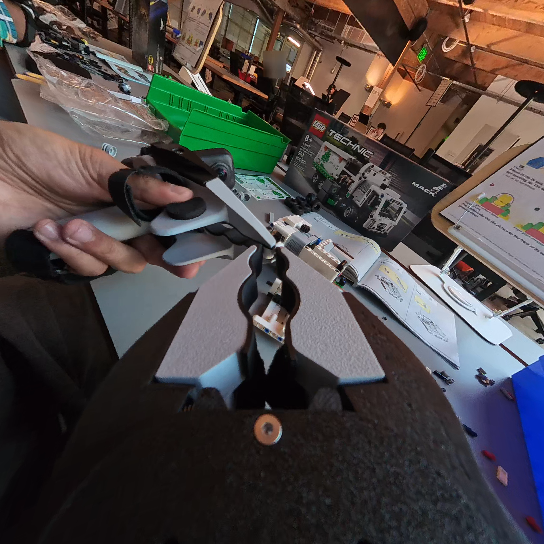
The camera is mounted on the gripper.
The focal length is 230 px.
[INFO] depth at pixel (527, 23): 374.0 centimeters
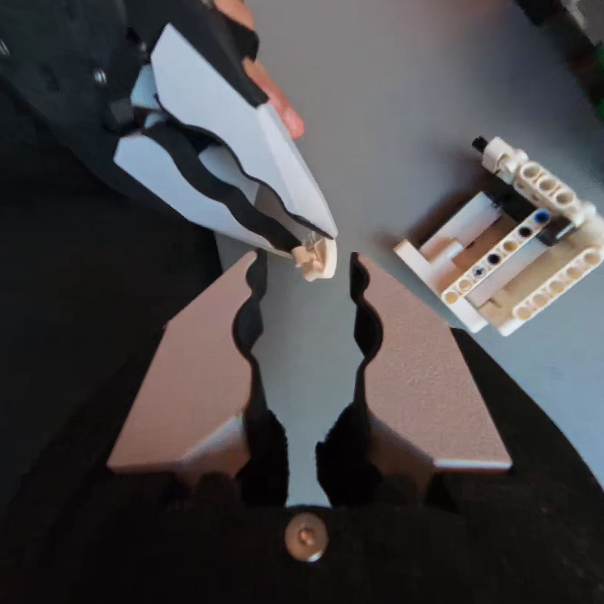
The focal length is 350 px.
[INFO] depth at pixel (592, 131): 15.2 centimeters
